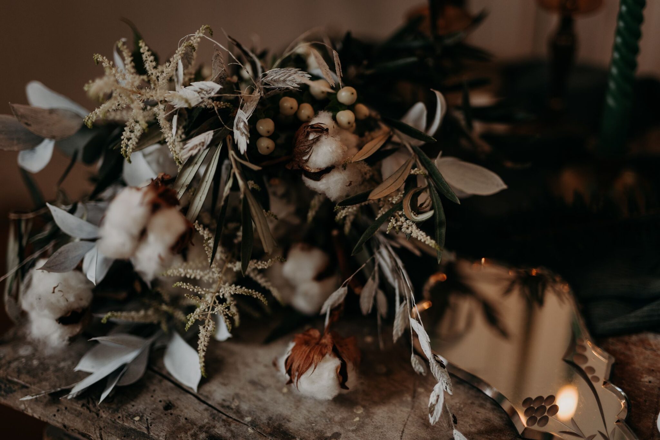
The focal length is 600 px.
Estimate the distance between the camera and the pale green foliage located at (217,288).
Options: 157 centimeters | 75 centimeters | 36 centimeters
36 centimeters
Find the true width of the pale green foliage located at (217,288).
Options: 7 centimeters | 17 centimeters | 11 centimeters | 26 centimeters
7 centimeters
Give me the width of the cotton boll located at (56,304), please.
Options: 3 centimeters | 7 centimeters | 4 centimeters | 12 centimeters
4 centimeters
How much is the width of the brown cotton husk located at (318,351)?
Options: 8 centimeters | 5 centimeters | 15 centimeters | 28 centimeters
5 centimeters
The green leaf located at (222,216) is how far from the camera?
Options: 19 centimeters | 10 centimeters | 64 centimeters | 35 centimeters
35 centimeters
